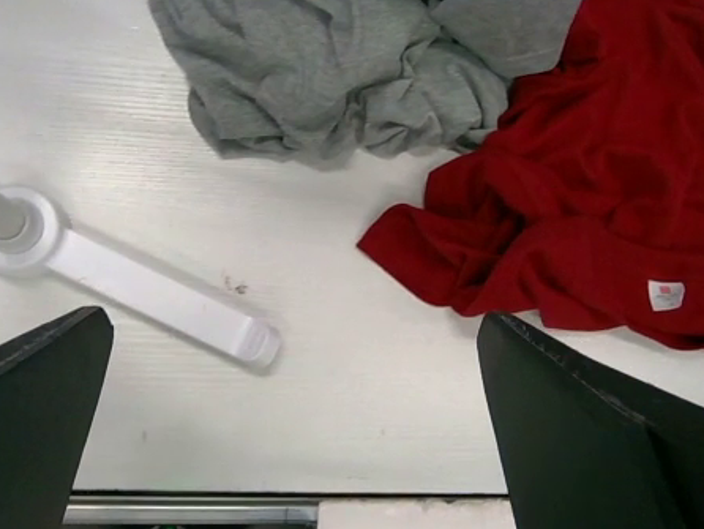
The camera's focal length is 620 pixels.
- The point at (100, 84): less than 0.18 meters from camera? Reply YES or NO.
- NO.
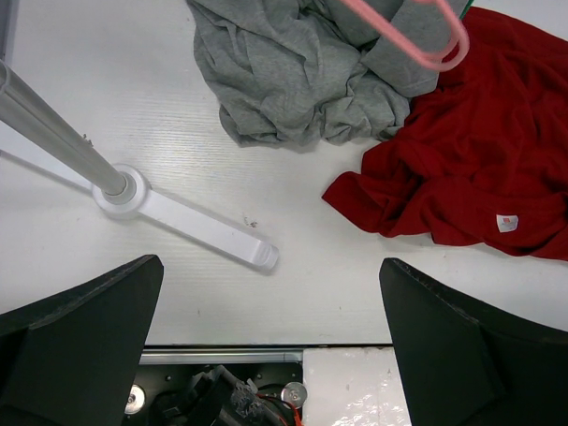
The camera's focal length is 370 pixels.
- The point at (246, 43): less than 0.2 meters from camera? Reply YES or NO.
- NO.
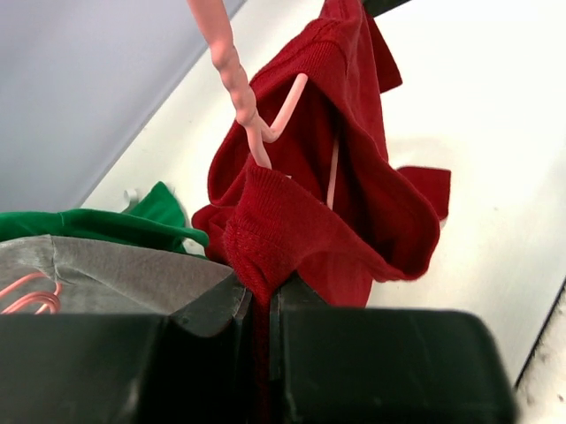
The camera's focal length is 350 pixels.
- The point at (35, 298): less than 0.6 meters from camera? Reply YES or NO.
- YES.
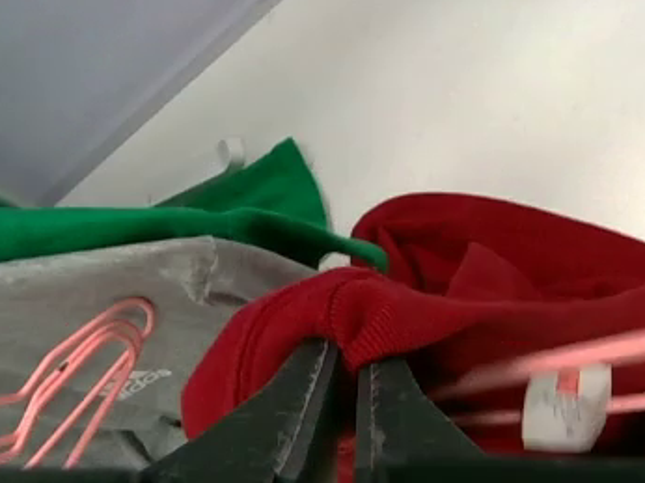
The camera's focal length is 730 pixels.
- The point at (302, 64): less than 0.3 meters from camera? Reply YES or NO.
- NO.
